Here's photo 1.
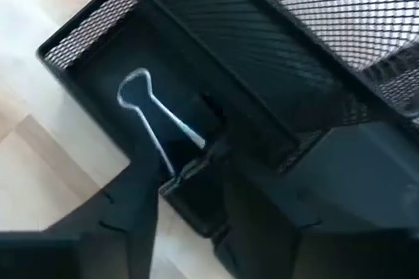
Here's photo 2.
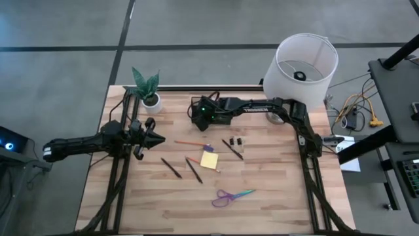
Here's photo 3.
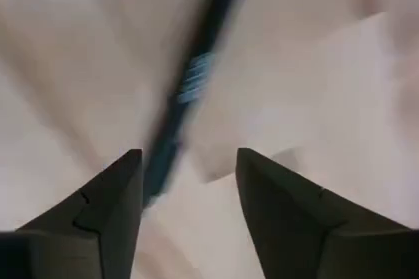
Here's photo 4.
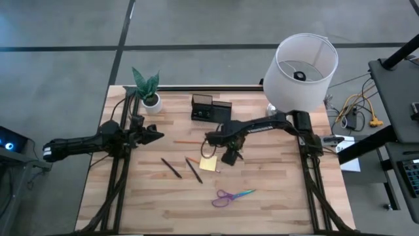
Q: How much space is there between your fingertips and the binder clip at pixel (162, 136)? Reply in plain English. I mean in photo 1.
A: 0.054 m in a straight line.
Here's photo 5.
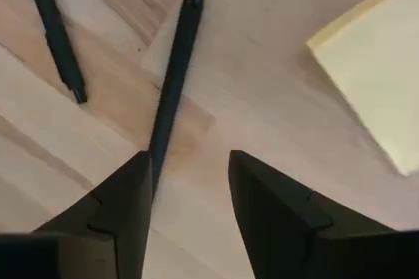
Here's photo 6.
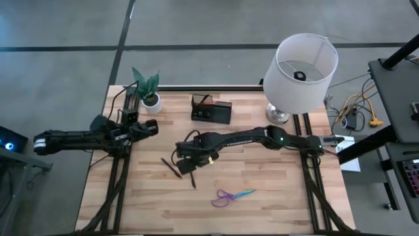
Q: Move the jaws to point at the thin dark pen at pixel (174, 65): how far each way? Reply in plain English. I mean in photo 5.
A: Go 0.007 m to the left and 0.021 m up.
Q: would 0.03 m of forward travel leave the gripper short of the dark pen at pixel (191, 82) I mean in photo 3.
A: nope
